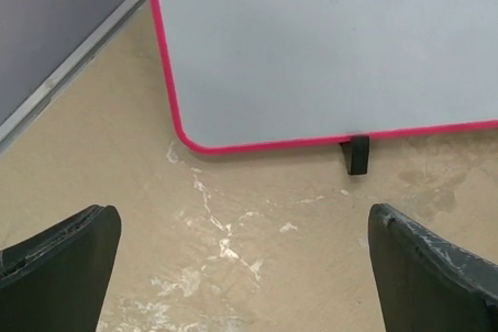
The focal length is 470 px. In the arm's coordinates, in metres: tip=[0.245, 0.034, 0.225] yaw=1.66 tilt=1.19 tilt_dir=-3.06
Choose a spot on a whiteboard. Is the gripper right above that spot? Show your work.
Whiteboard: at (452, 0)
Where the gripper would land: (253, 272)
Error right in the image ≈ 0.132 m
Error up in the image ≈ 0.165 m
Image right, in the arm's axes = (cos(yaw), sin(yaw)) = (cos(1.66), sin(1.66)) = (-0.089, 0.996)
Image up, in the arm's axes = (-sin(yaw), cos(yaw)) = (-0.996, -0.089)
Move = error right * image right + error up * image up = 0.132 * (-0.089, 0.996) + 0.165 * (-0.996, -0.089) = (-0.176, 0.117) m
Target = tip + move = (0.245, 0.034) + (-0.176, 0.117) = (0.069, 0.151) m
Length of the move = sqrt((-0.176)^2 + 0.117^2) = 0.211 m
Lined up (within 0.02 m)? 0.211 >= 0.02, so no
